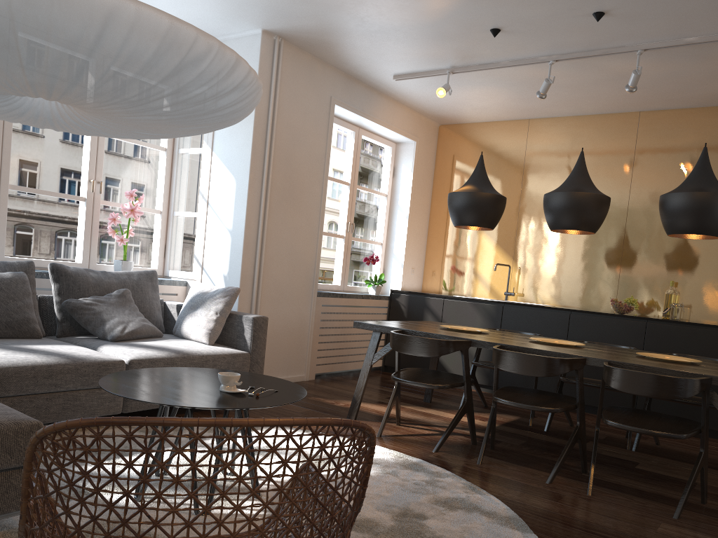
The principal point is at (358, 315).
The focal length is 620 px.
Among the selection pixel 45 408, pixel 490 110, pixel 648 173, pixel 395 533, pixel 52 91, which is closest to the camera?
pixel 52 91

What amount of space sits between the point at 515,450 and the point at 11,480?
2.85 meters

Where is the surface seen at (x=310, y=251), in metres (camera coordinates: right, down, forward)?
(-0.43, -0.57, 5.49)

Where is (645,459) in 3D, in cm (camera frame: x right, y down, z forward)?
(184, 93, 399)

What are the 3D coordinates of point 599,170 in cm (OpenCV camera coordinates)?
(234, -141, 602)

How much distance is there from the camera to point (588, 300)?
6.08 meters

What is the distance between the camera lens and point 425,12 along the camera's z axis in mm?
4142

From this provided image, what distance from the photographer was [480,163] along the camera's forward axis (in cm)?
436

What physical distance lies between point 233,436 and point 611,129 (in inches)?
232

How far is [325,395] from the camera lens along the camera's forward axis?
5049 millimetres

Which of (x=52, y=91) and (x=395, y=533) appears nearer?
(x=52, y=91)

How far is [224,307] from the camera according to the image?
426 cm

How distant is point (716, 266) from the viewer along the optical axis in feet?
17.9

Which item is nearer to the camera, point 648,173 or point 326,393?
point 326,393

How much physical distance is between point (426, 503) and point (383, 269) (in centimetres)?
432

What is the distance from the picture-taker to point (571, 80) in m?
5.16

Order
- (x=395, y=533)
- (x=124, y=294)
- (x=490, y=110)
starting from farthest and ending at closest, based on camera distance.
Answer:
(x=490, y=110) → (x=124, y=294) → (x=395, y=533)

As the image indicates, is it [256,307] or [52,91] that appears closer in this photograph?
[52,91]

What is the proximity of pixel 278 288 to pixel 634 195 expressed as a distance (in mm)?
3455

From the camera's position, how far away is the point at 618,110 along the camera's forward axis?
5846mm

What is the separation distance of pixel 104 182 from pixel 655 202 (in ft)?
166

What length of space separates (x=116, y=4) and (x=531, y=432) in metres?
3.79

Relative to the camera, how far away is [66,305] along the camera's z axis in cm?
390
